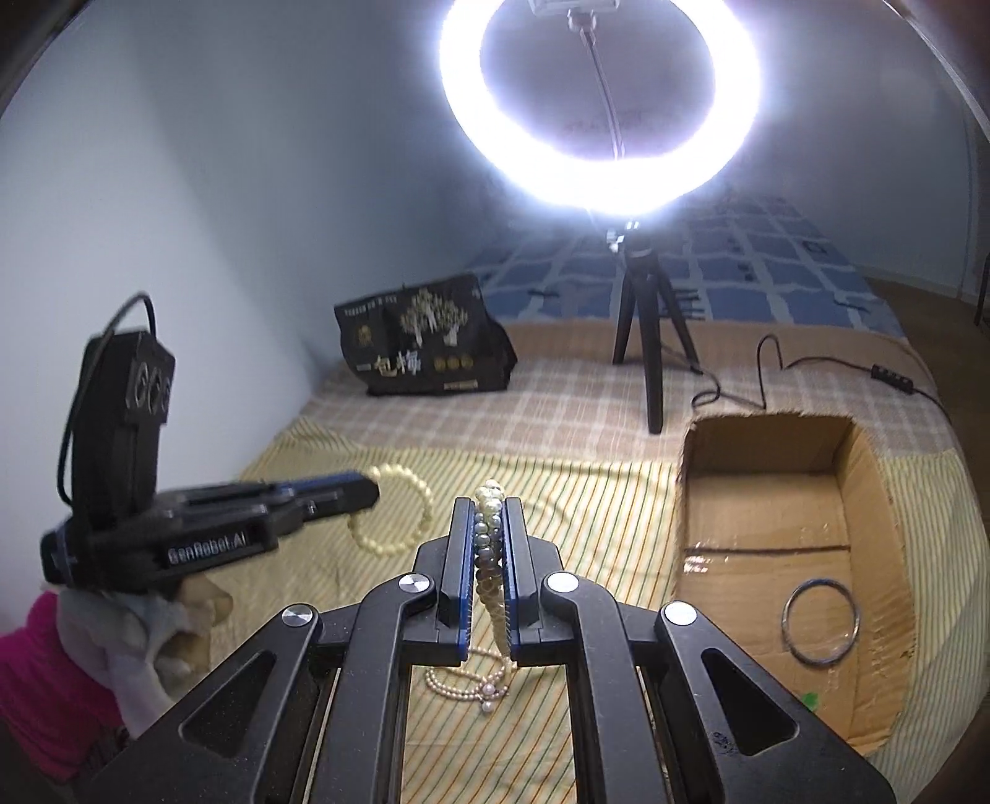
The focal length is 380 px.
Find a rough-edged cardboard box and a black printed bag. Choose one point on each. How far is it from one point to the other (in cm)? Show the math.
Rough-edged cardboard box: at (785, 501), depth ≈ 23.9 cm
Black printed bag: at (427, 339), depth ≈ 47.9 cm
Difference in the image plane ≈ 36.6 cm
Depth difference = 47.9 − 23.9 = 24.0 cm
Total distance = √(difference in the image plane² + depth difference²) = √(36.6² + 24.0²) = 43.8 cm
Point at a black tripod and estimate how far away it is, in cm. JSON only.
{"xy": [644, 280], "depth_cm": 31.9}
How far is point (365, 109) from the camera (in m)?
0.620
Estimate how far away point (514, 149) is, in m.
0.270
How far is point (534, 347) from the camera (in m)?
0.537
